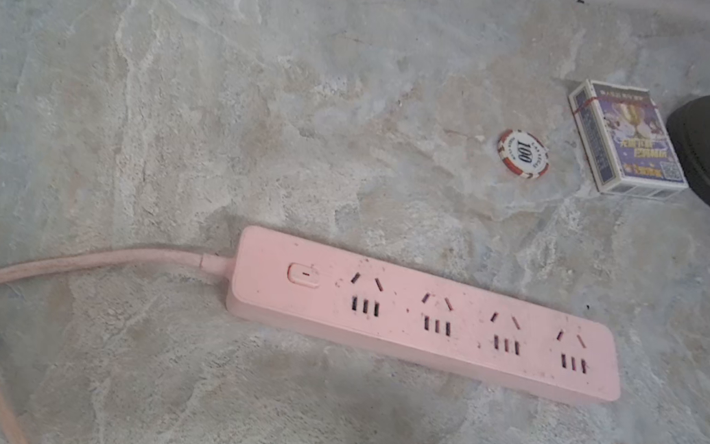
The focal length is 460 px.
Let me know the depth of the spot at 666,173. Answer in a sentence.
I'd say 42.4 cm.

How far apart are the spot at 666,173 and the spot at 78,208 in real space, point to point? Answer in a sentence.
They're about 41.9 cm apart.

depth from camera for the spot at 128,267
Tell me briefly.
About 23.3 cm.

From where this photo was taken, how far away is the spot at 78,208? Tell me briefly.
Looks like 23.6 cm.

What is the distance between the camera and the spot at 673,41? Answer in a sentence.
It's roughly 55.2 cm from the lens.

